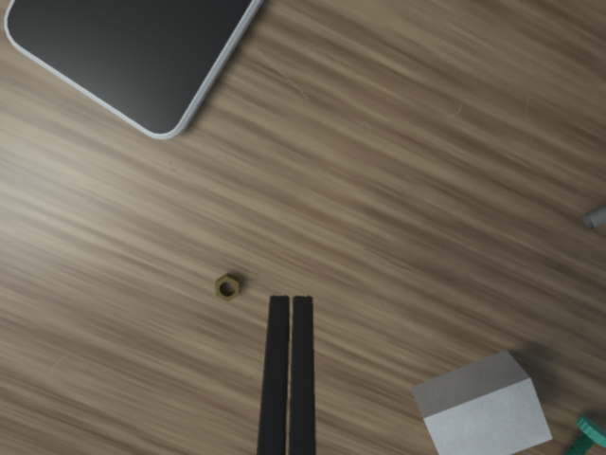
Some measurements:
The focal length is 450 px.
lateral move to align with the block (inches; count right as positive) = 3.0
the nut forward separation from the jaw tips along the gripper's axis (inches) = 2.0
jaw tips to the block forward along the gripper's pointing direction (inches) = 0.8
